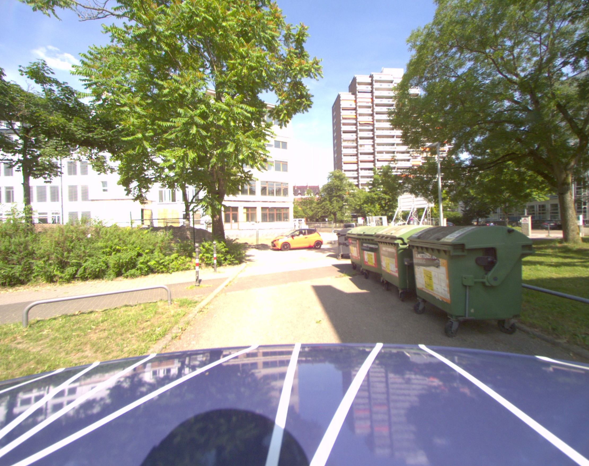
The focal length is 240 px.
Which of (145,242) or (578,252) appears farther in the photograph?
(578,252)

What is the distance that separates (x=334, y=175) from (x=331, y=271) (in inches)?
1711

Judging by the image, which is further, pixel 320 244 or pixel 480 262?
pixel 320 244

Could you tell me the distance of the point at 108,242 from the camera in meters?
7.81

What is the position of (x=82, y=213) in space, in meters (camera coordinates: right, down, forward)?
(-34.08, -3.24, 39.35)

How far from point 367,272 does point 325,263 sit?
4475mm

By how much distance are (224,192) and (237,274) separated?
2.99 metres

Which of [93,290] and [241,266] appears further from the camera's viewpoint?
[241,266]

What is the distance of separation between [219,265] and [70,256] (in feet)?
14.0

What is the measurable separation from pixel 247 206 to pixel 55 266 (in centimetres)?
3059

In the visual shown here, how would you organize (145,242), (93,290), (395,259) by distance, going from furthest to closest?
1. (145,242)
2. (93,290)
3. (395,259)

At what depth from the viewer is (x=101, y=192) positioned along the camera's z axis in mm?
35714

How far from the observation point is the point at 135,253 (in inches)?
309

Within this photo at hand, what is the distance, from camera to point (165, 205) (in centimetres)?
3979

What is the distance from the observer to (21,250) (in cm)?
682

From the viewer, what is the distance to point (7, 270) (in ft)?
22.0

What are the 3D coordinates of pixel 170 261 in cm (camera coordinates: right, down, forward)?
(-426, 98, 843)

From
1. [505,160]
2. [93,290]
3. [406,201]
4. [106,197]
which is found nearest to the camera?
[93,290]

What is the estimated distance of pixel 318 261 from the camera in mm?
11640

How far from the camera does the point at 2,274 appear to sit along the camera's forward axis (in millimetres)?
6439

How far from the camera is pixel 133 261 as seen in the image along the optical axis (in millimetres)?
7770

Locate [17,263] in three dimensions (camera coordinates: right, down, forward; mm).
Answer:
(-7485, 816, 6702)

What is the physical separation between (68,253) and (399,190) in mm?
14682
